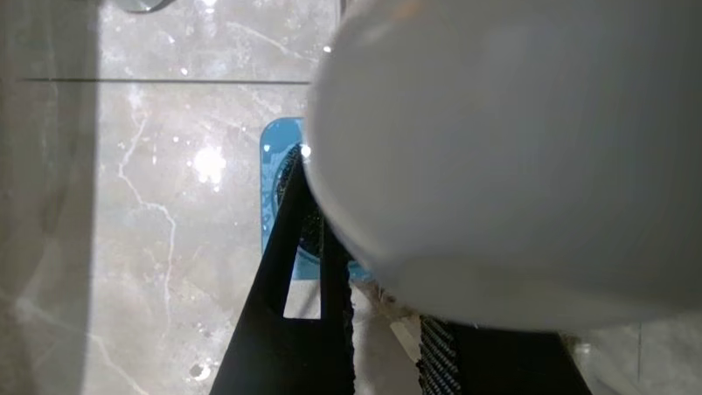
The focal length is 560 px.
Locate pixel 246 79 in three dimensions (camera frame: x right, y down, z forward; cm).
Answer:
(-9.7, -10.8, 50.8)

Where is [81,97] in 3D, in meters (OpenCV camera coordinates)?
(-0.246, -0.092, 0.497)

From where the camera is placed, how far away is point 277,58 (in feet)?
1.67

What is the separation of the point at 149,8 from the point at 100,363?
32.9 centimetres

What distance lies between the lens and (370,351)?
1.758 ft

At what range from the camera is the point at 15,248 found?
50.1 centimetres

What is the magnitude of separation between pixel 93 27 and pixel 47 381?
330 millimetres

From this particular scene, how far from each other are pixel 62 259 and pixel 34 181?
7.7 cm

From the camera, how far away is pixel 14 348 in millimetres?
507

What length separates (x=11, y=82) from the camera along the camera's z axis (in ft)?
1.61

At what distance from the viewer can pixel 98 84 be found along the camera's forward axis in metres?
0.50

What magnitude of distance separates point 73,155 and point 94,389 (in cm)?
21.9

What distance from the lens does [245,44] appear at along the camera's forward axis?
0.51 metres

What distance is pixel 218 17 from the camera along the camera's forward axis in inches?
19.75

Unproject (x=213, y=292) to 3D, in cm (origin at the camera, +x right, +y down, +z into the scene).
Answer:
(-13.0, 8.8, 52.3)

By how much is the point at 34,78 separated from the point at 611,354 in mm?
600

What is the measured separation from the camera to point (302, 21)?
50.9 centimetres
